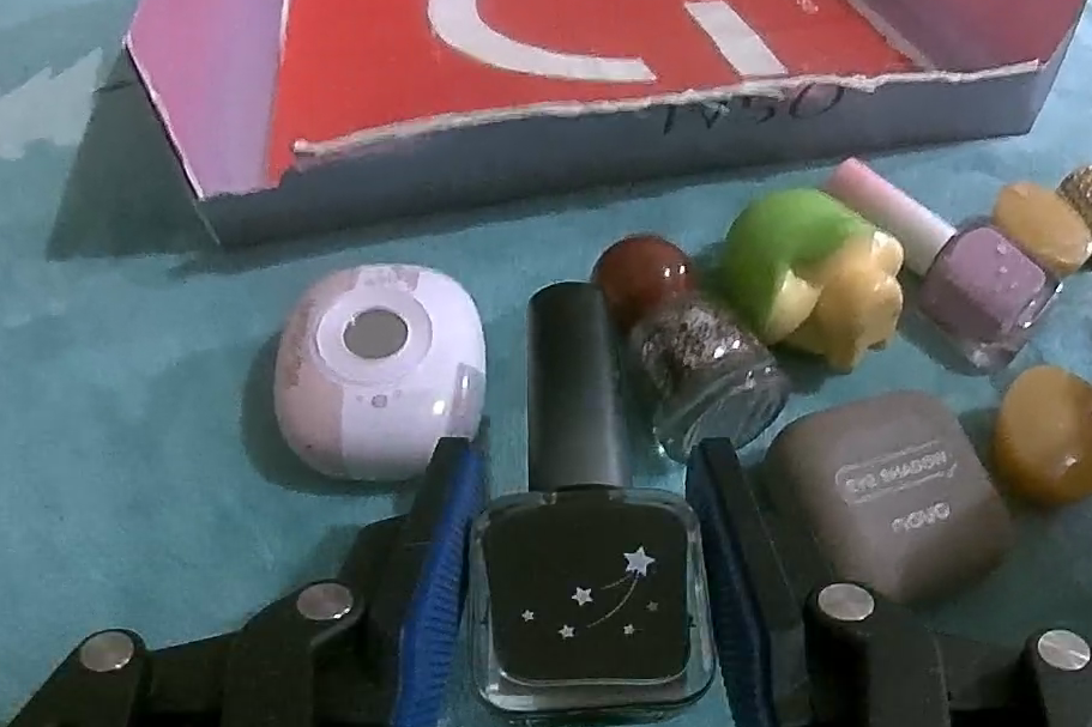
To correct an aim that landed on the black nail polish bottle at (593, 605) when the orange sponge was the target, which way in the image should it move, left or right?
right

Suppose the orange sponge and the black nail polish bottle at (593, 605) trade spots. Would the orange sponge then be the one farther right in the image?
no

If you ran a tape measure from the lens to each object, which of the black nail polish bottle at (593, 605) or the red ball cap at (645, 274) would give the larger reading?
the red ball cap

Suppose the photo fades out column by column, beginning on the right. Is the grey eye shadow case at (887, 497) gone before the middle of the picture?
yes

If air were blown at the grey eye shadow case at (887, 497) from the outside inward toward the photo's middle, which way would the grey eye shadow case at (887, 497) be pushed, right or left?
left

